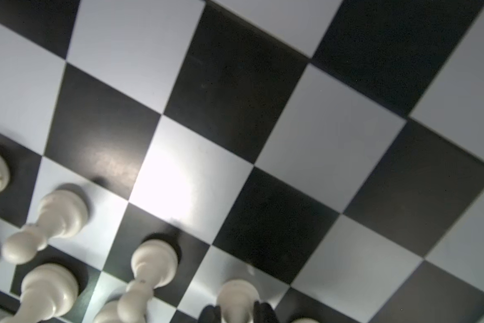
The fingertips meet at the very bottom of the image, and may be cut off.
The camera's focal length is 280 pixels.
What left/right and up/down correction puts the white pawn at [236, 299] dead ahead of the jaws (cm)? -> right by 0.2 / up by 0.5
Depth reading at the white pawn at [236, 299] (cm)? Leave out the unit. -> 9.4
